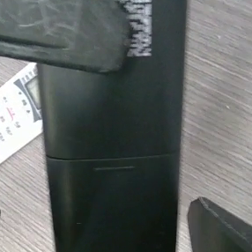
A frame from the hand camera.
- the black remote control at (113, 212) z distance from camera: 0.110 metres.
- distance between the black remote control at (113, 212) and pixel (3, 139): 0.243 metres.
- pixel (40, 213) depth estimate: 0.321 metres.
- sensor-to-pixel (3, 139) distance: 0.329 metres.
